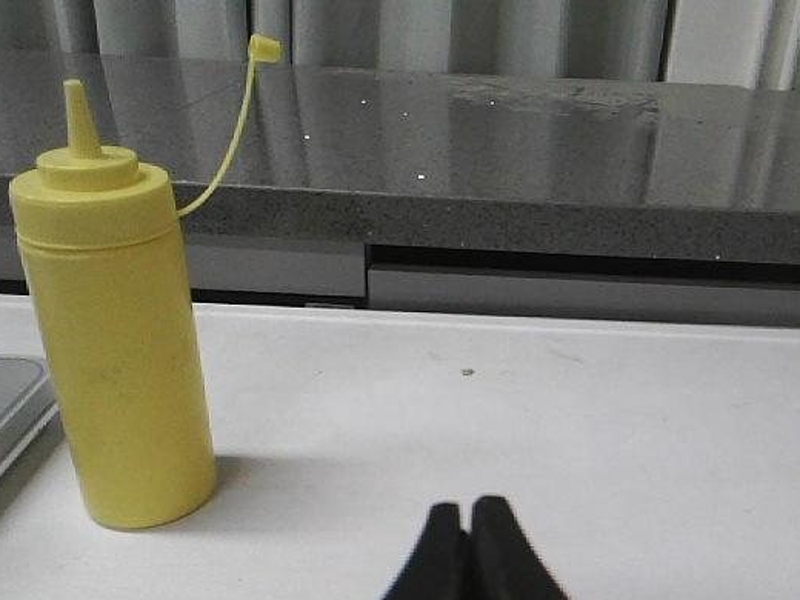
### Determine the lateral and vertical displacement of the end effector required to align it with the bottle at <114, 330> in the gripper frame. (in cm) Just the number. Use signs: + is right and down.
[-14.8, 2.9]

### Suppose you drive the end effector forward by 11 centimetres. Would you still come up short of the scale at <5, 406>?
Yep

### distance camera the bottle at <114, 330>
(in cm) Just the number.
30.9

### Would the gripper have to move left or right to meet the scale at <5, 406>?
left

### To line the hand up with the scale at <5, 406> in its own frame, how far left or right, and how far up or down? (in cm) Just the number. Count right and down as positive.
[-23.8, 9.1]

